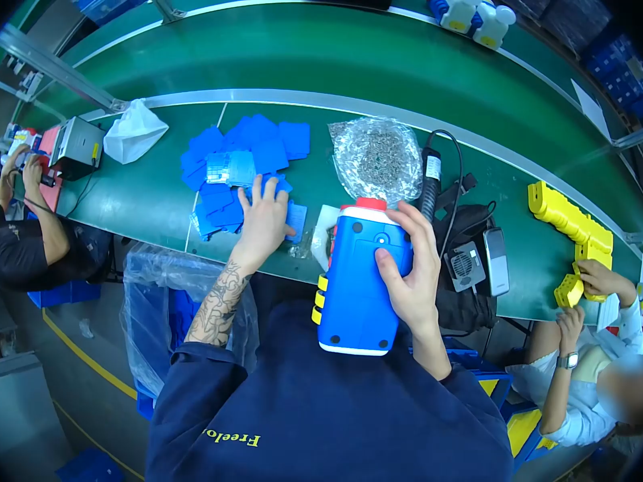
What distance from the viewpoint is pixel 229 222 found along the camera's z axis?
0.442 metres

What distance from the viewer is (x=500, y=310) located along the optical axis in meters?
0.413

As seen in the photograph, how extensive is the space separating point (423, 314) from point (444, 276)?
20.0cm

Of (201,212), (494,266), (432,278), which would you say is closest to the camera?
(432,278)

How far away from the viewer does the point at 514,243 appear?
42.4 centimetres

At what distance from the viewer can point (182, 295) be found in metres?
0.914

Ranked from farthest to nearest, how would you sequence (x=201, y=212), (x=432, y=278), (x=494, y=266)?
(x=201, y=212) → (x=494, y=266) → (x=432, y=278)

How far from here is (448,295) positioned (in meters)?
0.426

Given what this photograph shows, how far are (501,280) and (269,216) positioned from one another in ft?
1.425

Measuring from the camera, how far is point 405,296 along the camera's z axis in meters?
0.256

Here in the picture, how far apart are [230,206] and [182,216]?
0.115 metres

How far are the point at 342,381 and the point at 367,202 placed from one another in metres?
0.244

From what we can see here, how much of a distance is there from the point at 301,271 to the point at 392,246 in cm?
20.6

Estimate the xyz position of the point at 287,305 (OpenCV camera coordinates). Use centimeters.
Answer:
(-7.3, 13.8, 51.4)

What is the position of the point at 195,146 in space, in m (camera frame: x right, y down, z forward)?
(-0.268, -0.205, 0.455)

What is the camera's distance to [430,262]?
0.256 m

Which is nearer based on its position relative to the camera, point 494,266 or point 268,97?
point 494,266

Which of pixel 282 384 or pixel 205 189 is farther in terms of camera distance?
pixel 205 189

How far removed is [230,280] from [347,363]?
202mm

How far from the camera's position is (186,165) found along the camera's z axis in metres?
0.453

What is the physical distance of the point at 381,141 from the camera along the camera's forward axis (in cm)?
44.4

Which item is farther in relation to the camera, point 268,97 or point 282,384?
point 268,97

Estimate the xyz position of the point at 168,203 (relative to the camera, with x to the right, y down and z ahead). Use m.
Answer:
(-0.324, -0.082, 0.454)
